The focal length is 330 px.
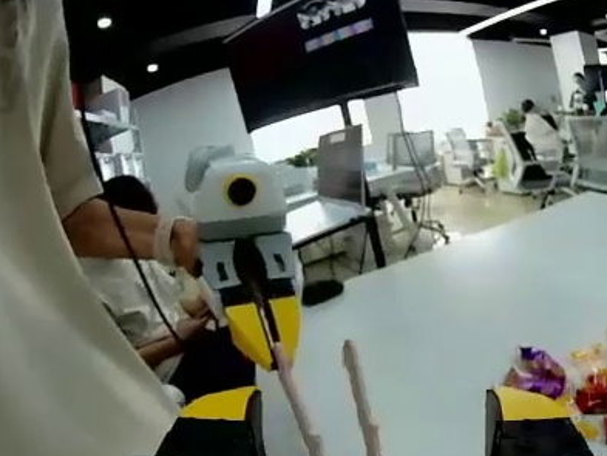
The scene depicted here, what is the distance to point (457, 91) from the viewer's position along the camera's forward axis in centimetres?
458.6

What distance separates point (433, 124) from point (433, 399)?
503.5cm

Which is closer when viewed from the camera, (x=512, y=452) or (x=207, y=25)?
(x=512, y=452)

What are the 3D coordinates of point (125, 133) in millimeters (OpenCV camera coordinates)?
(-1904, -967, 2970)

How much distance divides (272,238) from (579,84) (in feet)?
14.735

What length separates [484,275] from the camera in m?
0.581

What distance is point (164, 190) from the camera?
4.411 m

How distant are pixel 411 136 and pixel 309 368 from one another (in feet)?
9.441

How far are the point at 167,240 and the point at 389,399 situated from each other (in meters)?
0.328

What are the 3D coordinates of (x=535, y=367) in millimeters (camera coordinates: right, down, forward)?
(277, 175, 302)

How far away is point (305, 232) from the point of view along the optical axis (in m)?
0.879

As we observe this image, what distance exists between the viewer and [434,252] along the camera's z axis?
2.510 ft

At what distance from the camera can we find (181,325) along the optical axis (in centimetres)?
100.8

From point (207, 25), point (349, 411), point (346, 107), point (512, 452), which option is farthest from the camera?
point (207, 25)

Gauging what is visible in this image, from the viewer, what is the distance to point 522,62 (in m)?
4.484

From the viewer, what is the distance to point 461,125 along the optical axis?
4653 mm

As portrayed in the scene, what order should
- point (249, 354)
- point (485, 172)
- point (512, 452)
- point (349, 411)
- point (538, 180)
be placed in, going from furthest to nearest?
point (485, 172) → point (538, 180) → point (349, 411) → point (249, 354) → point (512, 452)

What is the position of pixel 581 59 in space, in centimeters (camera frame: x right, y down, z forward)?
(470.0, -318.7, 366.1)

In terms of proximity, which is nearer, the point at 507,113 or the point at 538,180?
the point at 538,180

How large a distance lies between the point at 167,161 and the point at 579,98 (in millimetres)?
5583

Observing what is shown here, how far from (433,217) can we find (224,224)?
350.5 centimetres

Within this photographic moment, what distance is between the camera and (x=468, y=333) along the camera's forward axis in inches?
17.22

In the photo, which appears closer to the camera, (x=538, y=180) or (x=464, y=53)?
(x=538, y=180)
